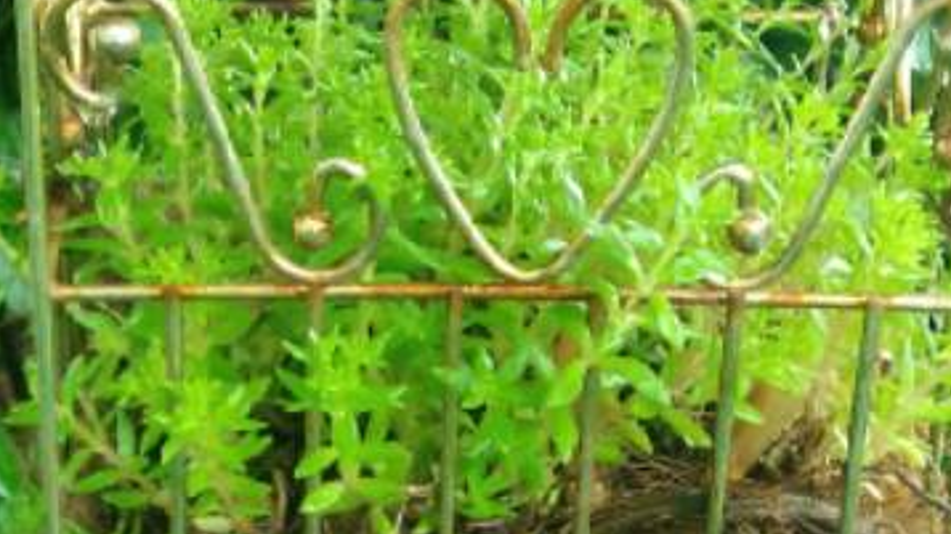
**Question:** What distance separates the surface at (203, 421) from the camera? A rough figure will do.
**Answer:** Maybe 0.68 m.

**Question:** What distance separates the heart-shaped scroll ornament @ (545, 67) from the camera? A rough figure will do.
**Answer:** Maybe 0.70 m.

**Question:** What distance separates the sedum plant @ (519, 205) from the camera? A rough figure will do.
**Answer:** Maybe 0.71 m.

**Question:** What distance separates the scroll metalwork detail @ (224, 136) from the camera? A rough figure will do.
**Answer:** Maybe 0.66 m.

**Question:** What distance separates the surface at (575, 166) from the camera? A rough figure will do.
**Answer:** Maybe 0.72 m.

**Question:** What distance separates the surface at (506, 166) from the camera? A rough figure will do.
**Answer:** Maybe 0.72 m.

